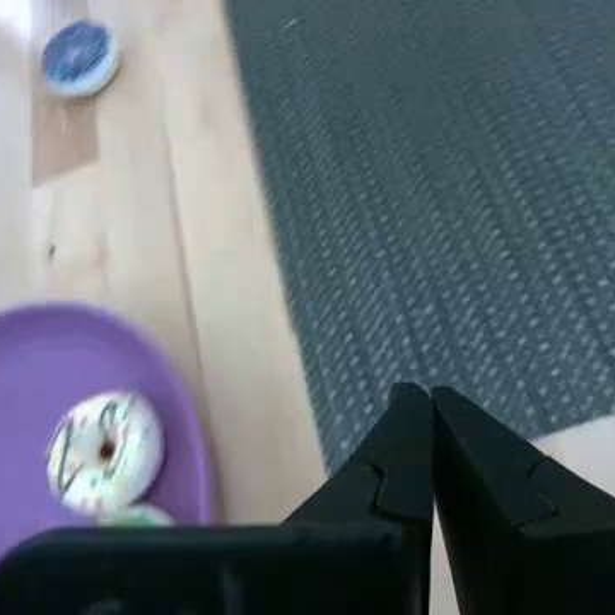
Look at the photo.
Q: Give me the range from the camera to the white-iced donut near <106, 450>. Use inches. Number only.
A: 8.5
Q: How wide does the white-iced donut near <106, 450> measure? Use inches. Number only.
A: 1.8
